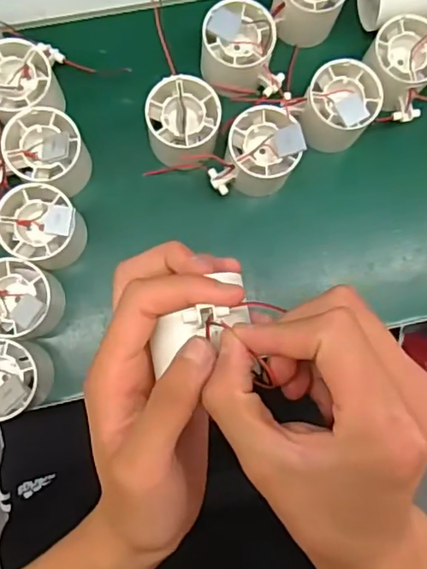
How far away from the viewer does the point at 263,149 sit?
42.0 cm

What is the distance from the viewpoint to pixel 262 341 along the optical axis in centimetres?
24.0

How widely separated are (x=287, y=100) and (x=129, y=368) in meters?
0.265

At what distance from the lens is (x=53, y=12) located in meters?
0.449

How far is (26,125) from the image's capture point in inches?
15.74

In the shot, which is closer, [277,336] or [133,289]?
[277,336]

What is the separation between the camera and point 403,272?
446 mm

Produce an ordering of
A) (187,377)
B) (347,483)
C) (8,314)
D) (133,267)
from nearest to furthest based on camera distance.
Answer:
(347,483) → (187,377) → (133,267) → (8,314)

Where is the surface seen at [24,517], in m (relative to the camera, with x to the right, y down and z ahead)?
(-0.188, 0.232, 0.571)

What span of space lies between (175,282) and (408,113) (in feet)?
0.927

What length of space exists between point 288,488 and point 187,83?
290 mm

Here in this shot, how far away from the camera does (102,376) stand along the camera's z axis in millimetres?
268

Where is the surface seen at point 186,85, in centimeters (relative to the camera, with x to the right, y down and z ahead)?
(-1.9, -14.4, 40.7)

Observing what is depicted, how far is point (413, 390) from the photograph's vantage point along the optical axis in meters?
0.223

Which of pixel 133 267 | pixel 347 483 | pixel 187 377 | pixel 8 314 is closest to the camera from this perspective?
pixel 347 483

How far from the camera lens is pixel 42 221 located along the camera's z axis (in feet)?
1.306

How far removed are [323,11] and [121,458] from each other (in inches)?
13.88

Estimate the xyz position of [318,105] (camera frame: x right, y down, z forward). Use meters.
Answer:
(0.078, -0.132, 0.414)

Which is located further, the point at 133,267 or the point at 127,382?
the point at 133,267

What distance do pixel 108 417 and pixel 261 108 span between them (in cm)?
25.2

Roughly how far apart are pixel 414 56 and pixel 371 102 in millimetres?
54

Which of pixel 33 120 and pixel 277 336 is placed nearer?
pixel 277 336

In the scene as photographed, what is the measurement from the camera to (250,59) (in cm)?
42.2
